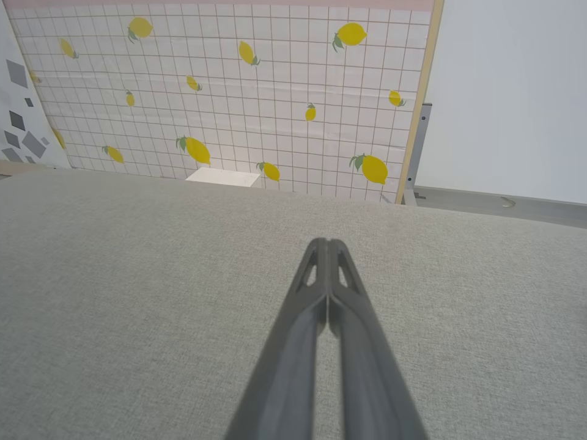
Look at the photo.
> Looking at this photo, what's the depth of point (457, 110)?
929 mm
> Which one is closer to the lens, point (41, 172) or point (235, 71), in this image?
point (41, 172)
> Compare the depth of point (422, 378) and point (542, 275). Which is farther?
point (542, 275)
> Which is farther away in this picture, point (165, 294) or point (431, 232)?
point (431, 232)
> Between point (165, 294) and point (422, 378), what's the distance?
231 mm
